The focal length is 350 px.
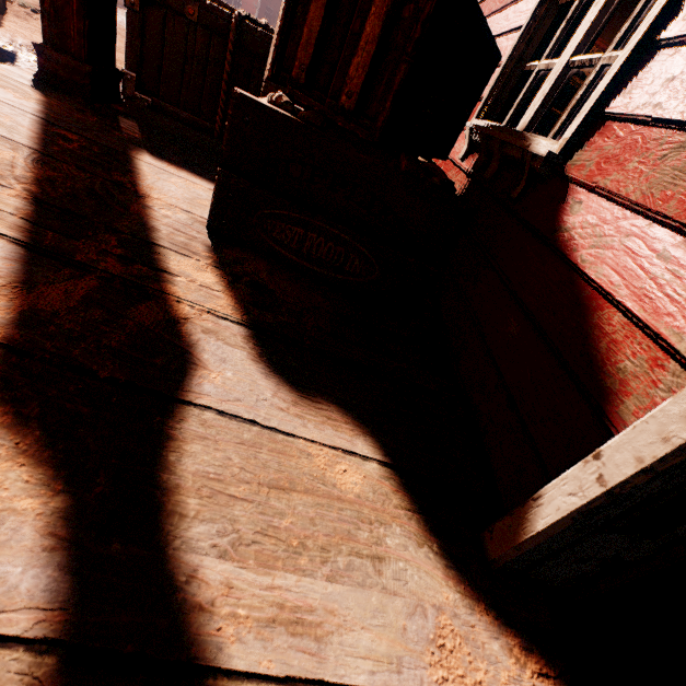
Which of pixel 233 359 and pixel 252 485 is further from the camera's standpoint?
pixel 233 359

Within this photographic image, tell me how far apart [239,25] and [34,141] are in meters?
1.72

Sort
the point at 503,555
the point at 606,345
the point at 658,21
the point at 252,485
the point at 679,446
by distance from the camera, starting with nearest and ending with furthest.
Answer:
the point at 679,446
the point at 252,485
the point at 503,555
the point at 606,345
the point at 658,21

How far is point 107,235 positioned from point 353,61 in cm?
118

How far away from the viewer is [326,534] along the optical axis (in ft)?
2.64

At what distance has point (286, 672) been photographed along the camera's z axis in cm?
60

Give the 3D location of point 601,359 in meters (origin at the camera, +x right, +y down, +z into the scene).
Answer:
(0.69, 0.05, 0.94)

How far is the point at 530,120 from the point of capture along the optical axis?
1.86 m

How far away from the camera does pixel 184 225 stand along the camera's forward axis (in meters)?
1.62

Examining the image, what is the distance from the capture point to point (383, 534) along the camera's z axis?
0.86 metres

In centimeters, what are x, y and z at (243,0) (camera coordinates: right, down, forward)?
(-754, -2584, 2641)

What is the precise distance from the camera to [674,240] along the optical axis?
871 millimetres

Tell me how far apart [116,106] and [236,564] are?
3105 mm

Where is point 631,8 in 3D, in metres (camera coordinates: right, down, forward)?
(3.65, -4.23, 4.39)

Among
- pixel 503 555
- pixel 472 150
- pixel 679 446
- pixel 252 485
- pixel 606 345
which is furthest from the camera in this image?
pixel 472 150

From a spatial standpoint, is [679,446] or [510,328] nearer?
[679,446]

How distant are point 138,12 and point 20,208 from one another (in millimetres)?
2276

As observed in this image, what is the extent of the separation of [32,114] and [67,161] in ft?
1.72

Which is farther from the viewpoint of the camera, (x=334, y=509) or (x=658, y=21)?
(x=658, y=21)

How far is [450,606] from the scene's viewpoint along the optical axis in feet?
2.60

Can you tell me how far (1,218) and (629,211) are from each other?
6.49 ft

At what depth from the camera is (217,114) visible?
9.42ft

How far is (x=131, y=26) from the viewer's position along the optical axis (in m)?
2.56
